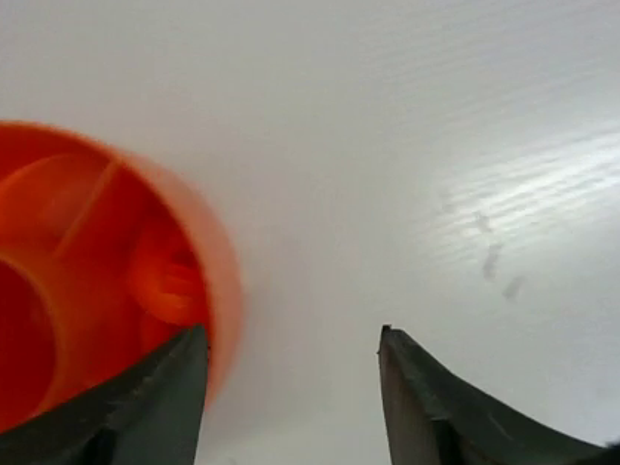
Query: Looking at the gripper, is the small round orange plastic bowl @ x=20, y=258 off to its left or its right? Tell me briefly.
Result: My answer: left.
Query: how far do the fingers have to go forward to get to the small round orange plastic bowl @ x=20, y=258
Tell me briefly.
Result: Something like 41 mm.
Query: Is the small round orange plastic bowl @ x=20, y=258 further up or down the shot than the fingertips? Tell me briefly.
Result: In the shot, the small round orange plastic bowl @ x=20, y=258 appears further up.
